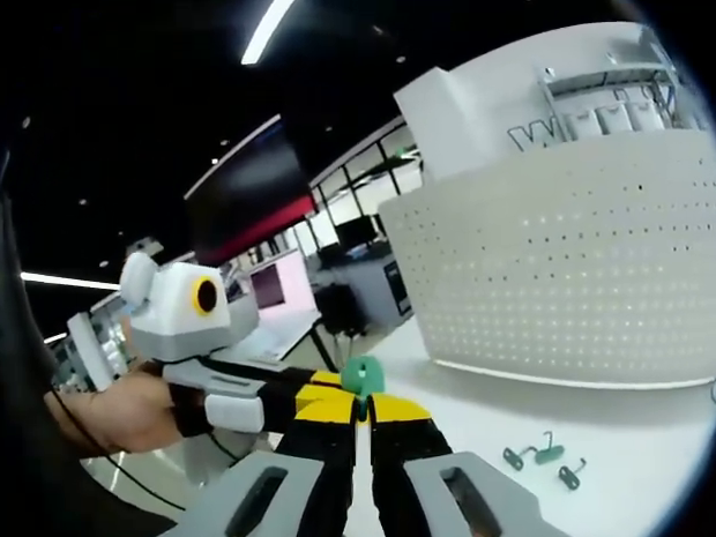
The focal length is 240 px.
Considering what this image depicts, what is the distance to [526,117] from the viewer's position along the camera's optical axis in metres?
1.718

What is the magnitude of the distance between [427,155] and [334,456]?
9.731 feet

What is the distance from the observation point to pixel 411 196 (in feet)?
1.319

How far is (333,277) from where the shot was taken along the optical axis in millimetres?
2967

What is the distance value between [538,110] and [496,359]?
2.668 m

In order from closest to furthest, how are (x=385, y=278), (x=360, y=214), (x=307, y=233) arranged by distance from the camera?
(x=385, y=278) < (x=360, y=214) < (x=307, y=233)

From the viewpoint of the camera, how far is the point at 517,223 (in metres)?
0.277

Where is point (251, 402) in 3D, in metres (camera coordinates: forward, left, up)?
(0.105, 0.056, -0.069)

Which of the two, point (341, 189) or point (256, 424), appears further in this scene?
point (341, 189)

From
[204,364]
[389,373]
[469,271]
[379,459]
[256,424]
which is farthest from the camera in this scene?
[389,373]

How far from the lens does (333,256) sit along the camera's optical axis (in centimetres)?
312.3

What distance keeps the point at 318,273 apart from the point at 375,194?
2060mm

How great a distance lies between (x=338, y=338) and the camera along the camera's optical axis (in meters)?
2.877

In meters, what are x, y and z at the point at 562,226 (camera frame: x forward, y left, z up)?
(0.226, -0.258, 0.057)

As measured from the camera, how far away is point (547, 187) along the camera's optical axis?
0.225 metres

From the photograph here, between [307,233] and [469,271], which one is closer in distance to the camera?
[469,271]

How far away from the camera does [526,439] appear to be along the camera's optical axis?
224mm

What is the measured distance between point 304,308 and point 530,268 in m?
0.710

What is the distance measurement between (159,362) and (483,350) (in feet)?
1.552

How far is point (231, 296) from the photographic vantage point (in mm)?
4199

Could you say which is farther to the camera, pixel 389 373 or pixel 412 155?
pixel 412 155

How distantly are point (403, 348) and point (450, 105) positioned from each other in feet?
8.653

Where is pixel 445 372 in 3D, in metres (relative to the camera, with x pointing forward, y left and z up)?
(0.469, -0.187, -0.222)
